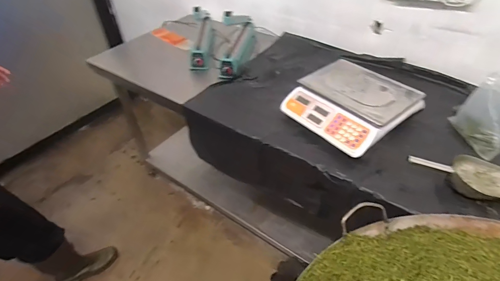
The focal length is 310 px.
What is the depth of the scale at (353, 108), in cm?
99.6
